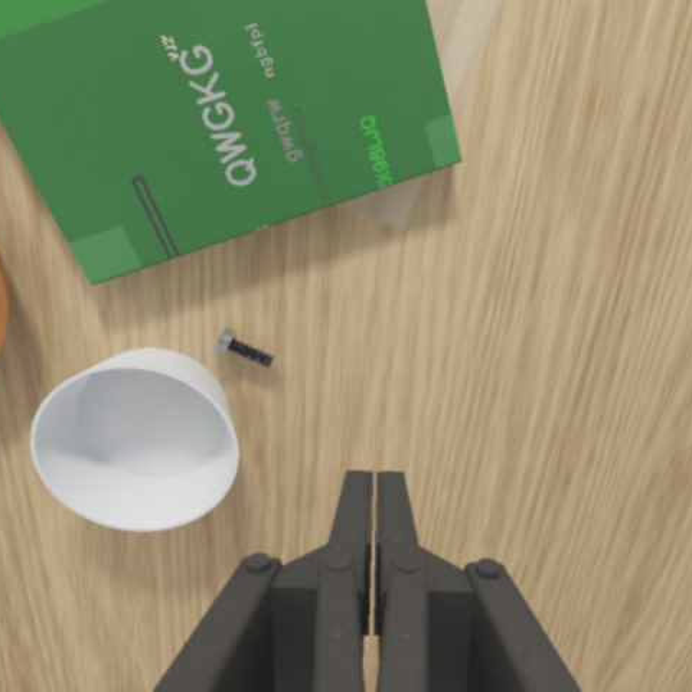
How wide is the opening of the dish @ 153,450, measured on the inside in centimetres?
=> 9.7
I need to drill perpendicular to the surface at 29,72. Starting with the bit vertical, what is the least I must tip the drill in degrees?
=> 0
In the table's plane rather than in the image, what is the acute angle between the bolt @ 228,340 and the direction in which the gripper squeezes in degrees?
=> 29
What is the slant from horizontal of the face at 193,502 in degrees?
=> 77
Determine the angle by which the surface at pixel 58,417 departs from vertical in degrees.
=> 13
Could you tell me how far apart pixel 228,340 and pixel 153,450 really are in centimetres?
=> 8.6
